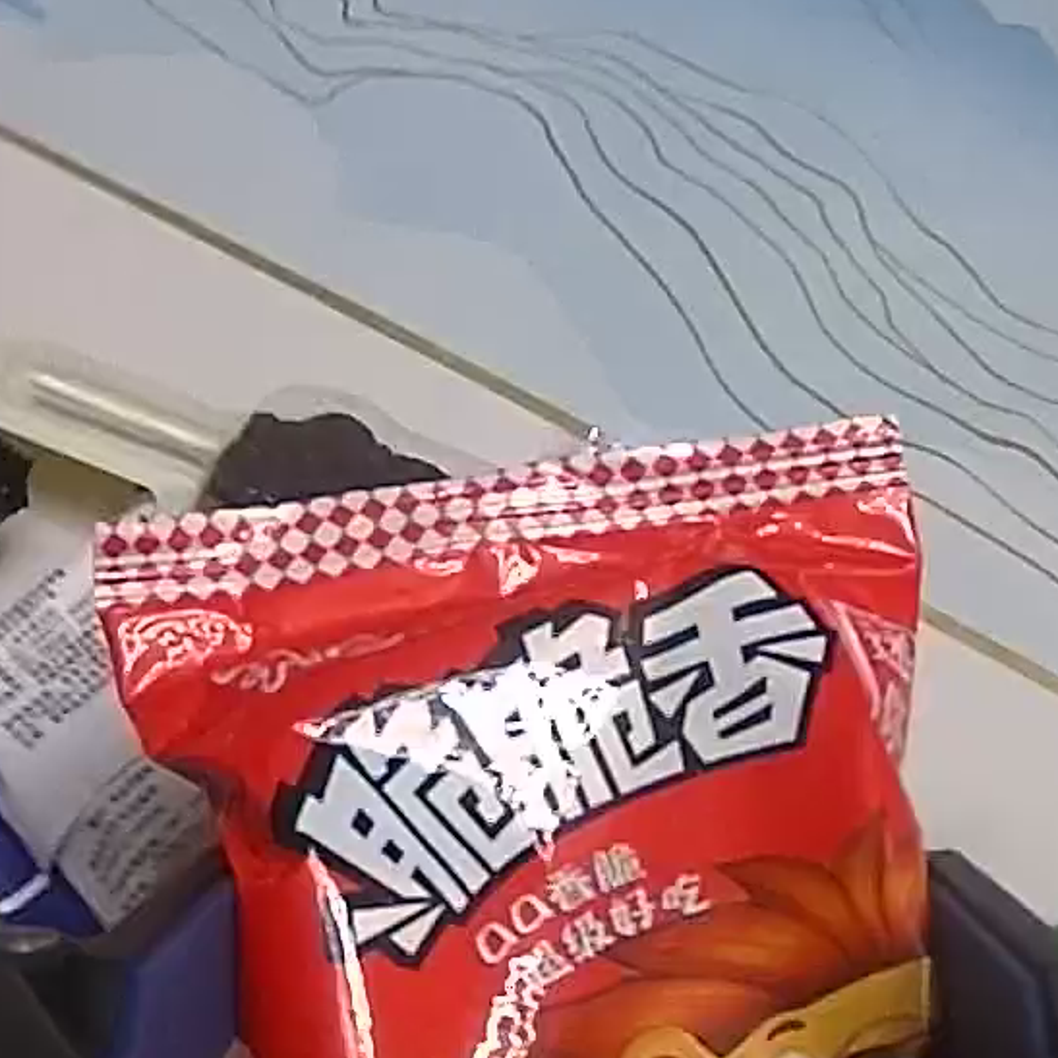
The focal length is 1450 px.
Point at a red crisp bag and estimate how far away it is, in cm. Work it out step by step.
Location: (550, 745)
Edges: (241, 920), (915, 837)
Span in pixels = √((915 - 241)² + (920 - 837)²) = 679 px
Real span ≈ 6.1 cm
Depth = focal length × real span / span in pixels = 1450 × 6.1 / 679 = 13.0 cm
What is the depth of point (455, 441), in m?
0.278
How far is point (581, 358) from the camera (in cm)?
29.1
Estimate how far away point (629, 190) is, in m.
0.321
